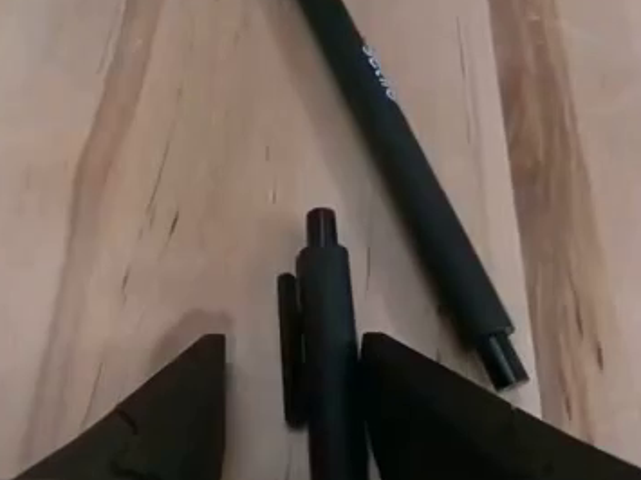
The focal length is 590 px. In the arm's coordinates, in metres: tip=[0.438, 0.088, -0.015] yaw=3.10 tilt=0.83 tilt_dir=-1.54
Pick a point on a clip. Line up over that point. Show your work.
Clip: at (293, 354)
Going straight down, the gripper lands at: (302, 356)
Error right in the image ≈ -0.002 m
Error up in the image ≈ -0.003 m
Image right, in the arm's axes = (cos(yaw), sin(yaw)) = (cos(3.10), sin(3.10)) = (-0.999, 0.042)
Image up, in the arm's axes = (-sin(yaw), cos(yaw)) = (-0.042, -0.999)
Move = error right * image right + error up * image up = -0.002 * (-0.999, 0.042) + (-0.003) * (-0.042, -0.999) = (0.002, 0.003) m
New position = tip + move = (0.438, 0.088) + (0.002, 0.003) = (0.440, 0.091) m
Distance to move = sqrt(0.002^2 + 0.003^2) = 0.004 m
Lined up before moving (within 0.02 m)? 0.004 < 0.02, so yes
